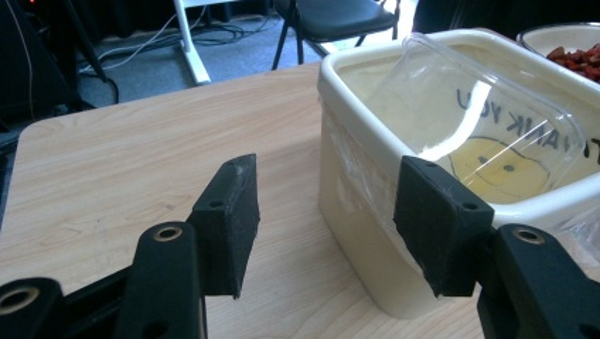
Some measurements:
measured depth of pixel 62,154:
14in.
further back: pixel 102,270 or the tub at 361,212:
Pixel 102,270.
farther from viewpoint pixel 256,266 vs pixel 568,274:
Pixel 256,266.
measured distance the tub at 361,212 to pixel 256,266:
4in.
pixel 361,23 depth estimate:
41in.
